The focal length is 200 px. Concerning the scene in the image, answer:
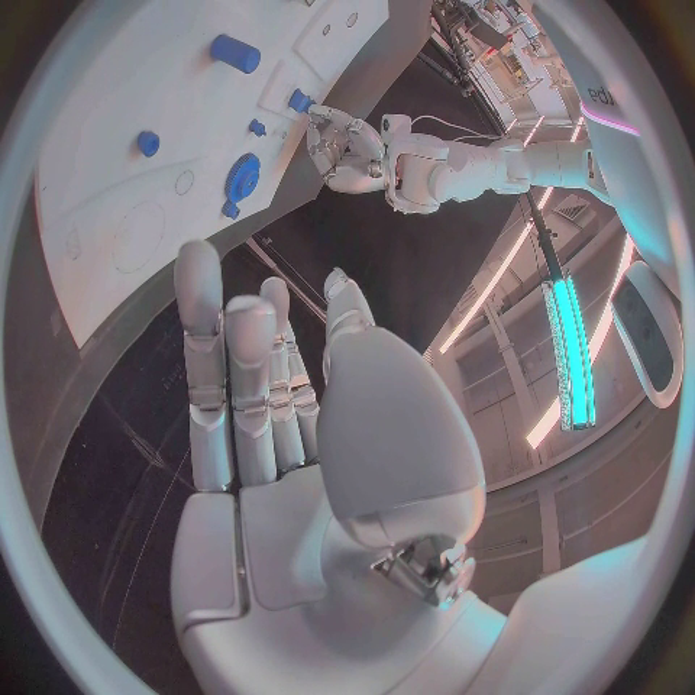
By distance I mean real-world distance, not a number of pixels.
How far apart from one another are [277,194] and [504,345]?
103.12 inches

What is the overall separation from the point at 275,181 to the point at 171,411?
0.69m

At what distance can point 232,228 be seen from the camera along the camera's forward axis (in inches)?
11.82

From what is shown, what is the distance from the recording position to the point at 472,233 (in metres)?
1.08

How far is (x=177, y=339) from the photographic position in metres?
0.60

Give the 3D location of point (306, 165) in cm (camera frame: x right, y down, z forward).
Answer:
(-8.8, -37.1, 41.3)

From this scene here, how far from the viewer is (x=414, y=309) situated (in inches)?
50.34

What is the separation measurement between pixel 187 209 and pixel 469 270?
1557mm

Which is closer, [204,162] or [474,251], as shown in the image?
[204,162]

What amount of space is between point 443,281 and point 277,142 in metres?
1.27

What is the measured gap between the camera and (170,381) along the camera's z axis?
549mm

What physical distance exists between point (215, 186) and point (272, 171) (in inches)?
6.06

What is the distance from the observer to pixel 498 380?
6.928ft

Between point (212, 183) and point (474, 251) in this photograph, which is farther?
point (474, 251)

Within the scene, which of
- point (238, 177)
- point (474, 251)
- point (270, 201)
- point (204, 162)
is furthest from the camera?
point (474, 251)

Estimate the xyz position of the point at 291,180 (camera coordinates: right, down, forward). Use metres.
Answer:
(-0.121, -0.329, 0.405)

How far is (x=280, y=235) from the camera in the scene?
893 millimetres

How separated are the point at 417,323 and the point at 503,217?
0.97m

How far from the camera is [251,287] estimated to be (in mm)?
714

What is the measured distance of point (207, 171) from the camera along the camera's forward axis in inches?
6.09

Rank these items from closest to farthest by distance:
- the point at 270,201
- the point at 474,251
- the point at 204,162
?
the point at 204,162 < the point at 270,201 < the point at 474,251

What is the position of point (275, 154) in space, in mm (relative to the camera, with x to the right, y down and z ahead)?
(-110, -263, 259)

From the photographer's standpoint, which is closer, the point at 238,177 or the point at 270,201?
the point at 238,177
